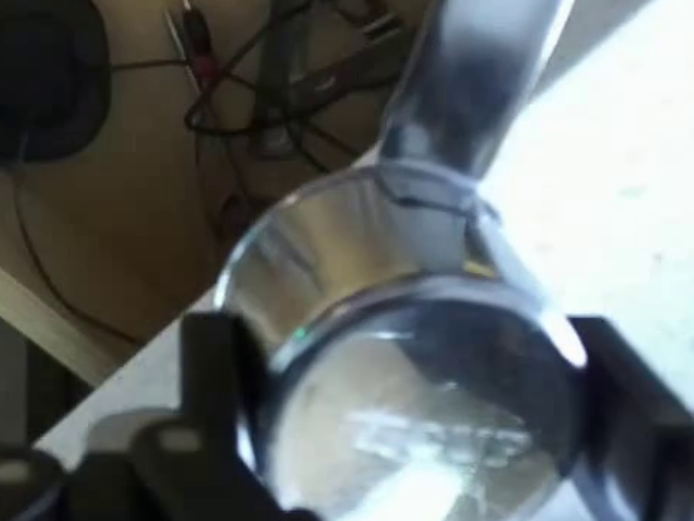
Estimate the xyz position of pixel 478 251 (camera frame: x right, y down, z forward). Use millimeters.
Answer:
(18, -1, 155)

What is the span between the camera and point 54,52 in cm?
36.3

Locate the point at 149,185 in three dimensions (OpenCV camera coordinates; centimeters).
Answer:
(-7.3, -2.8, 39.7)

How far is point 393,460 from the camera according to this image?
0.495ft

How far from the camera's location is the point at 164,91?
383 mm

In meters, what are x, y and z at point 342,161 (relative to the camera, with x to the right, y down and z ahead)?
(-0.002, -0.036, 0.404)

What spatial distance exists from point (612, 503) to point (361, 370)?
0.122ft

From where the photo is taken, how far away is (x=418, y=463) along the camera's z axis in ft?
0.498

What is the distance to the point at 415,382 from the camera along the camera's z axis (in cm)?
14.8

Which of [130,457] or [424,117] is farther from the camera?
[424,117]

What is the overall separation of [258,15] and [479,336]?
0.258 meters

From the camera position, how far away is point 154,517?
114mm

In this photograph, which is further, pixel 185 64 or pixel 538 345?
pixel 185 64

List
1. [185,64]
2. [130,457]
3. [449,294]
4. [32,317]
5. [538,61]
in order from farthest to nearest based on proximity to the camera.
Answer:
[185,64]
[32,317]
[538,61]
[449,294]
[130,457]

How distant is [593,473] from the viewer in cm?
15.7

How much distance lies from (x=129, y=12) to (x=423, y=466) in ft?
0.849

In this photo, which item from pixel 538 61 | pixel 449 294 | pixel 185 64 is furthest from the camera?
pixel 185 64

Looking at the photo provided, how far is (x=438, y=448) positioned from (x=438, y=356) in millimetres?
14

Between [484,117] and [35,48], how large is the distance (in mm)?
235

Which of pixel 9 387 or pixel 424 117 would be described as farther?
pixel 9 387

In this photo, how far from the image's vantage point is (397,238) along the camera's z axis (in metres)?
0.154

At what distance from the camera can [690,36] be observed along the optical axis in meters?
0.248

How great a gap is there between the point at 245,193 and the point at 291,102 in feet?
0.127
